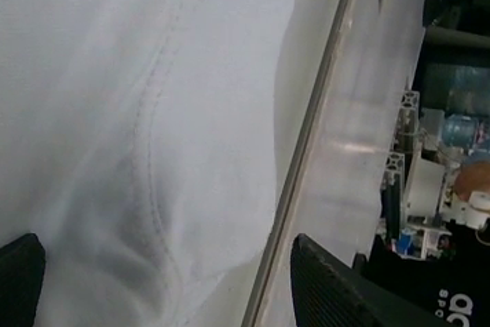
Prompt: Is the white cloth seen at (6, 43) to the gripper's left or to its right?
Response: left

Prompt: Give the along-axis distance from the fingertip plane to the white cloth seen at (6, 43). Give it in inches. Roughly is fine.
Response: 1 in

